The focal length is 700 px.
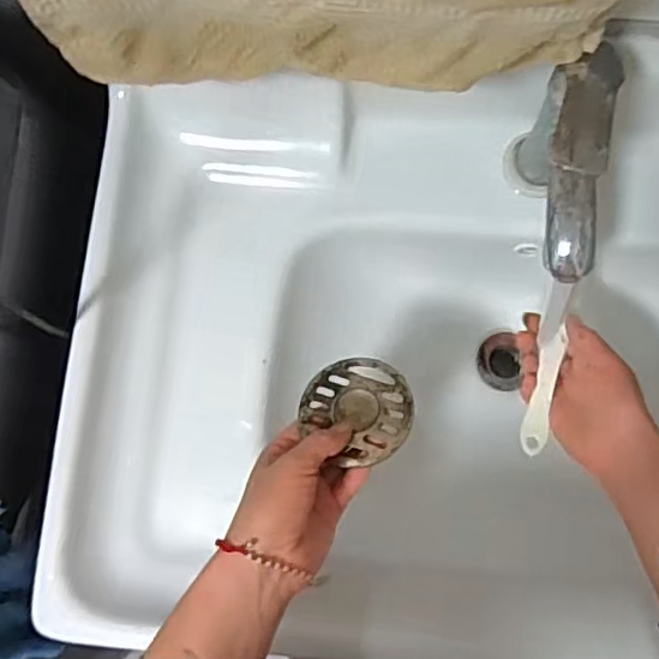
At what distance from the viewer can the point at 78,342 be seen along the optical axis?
554 mm

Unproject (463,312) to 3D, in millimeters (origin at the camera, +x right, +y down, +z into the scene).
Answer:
(134, -17, 687)

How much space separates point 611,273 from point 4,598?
1.823ft

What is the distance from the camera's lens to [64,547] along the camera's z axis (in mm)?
542

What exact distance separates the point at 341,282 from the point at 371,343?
6.7 centimetres

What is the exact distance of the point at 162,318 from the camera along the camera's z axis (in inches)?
23.17

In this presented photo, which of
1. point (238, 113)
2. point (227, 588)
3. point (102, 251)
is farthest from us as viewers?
point (238, 113)

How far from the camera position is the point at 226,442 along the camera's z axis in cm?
62.2

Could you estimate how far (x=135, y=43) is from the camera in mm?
414

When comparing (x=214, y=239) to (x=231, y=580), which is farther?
(x=214, y=239)

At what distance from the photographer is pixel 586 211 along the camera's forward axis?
0.463 meters

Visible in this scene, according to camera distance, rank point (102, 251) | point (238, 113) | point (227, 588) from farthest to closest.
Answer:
point (238, 113)
point (102, 251)
point (227, 588)

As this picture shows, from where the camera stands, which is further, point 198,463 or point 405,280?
point 405,280

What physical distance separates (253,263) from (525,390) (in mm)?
260

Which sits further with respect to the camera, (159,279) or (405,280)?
(405,280)

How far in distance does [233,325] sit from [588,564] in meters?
0.383

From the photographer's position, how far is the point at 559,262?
0.469m

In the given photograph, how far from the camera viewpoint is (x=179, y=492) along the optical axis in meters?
0.595

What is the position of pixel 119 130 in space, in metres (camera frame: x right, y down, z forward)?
(-0.170, -0.163, 0.580)

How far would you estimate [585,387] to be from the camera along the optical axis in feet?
1.680

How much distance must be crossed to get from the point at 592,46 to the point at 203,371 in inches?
15.55

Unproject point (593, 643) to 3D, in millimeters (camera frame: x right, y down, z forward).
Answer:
(226, 269, 586)

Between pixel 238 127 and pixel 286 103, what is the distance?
55 mm
